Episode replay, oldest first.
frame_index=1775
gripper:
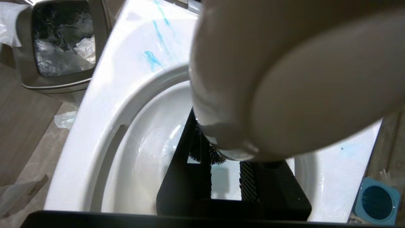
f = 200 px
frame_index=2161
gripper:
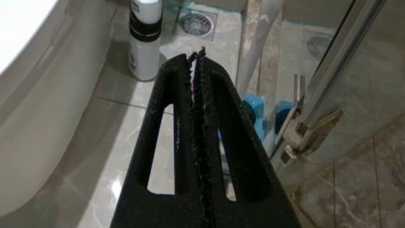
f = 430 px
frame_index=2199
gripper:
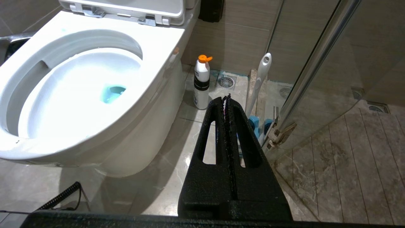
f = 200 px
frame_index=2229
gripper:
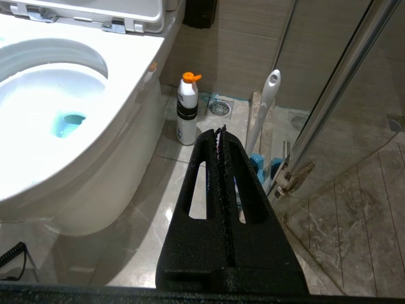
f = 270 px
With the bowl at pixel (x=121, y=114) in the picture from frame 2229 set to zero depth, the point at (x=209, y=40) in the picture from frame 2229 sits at 0.46 meters.
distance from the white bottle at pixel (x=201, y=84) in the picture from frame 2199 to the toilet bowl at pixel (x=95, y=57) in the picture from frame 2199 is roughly 0.39 meters
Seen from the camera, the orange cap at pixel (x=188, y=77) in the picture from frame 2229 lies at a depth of 0.75 meters.
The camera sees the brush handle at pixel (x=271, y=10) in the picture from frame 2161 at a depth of 0.53 meters.
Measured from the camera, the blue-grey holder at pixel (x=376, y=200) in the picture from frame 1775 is 0.51 meters away.
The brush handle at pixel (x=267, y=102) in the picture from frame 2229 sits 0.52 meters from the camera.
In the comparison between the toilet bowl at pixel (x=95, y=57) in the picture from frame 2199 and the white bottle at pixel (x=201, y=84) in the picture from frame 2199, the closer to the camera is the toilet bowl.
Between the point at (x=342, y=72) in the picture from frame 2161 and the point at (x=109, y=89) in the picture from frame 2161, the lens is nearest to the point at (x=342, y=72) in the picture from frame 2161.
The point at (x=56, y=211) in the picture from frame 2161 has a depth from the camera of 0.74 meters.
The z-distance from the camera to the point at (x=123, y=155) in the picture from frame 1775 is 0.32 meters.
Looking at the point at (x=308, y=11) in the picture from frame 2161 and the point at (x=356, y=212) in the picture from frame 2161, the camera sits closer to the point at (x=356, y=212) in the picture from frame 2161.
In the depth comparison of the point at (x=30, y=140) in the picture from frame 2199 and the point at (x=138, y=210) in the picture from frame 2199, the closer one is the point at (x=30, y=140) in the picture from frame 2199.
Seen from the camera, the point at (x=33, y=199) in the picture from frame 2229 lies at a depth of 0.38 meters.
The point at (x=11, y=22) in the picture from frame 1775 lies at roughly 0.37 meters from the camera.
